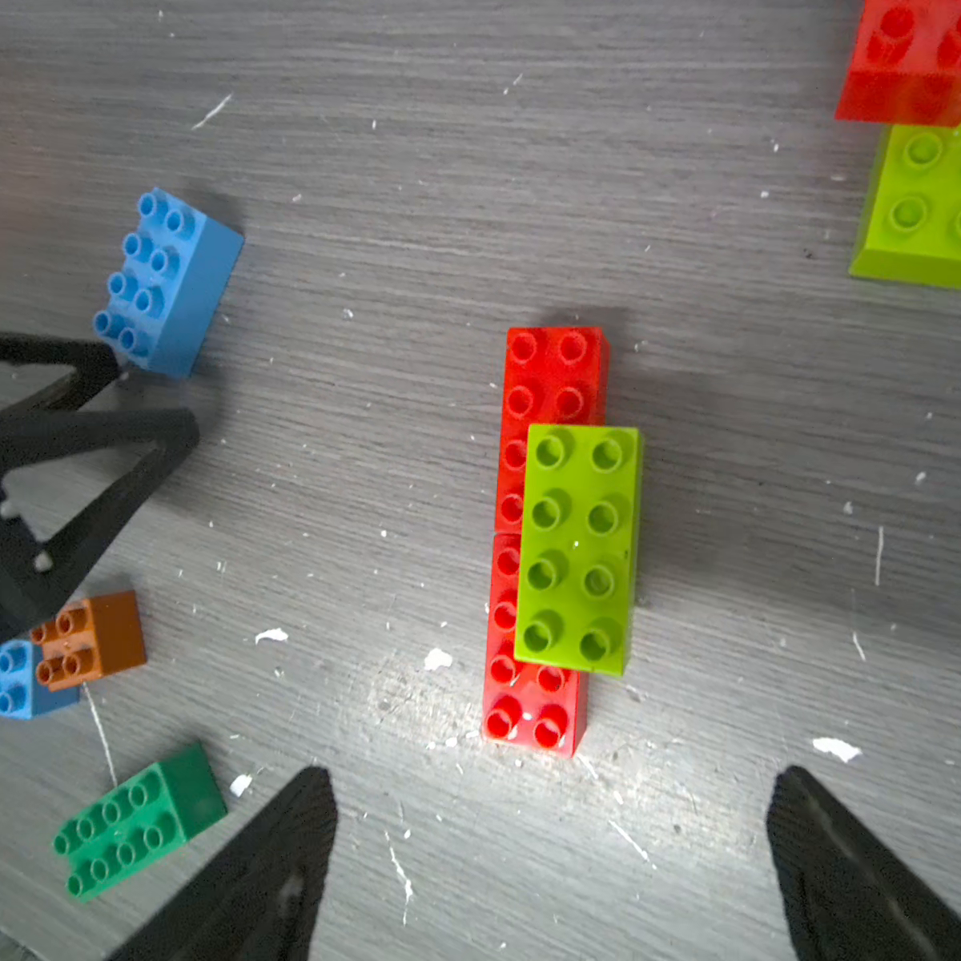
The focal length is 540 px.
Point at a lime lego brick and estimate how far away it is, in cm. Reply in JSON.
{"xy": [581, 462], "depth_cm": 15.1}
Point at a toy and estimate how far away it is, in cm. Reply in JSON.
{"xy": [165, 806], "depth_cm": 21.4}
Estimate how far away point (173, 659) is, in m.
0.238
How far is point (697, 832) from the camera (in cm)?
17.6
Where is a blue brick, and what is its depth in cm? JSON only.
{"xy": [181, 248], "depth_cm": 21.9}
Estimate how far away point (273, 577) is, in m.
0.224
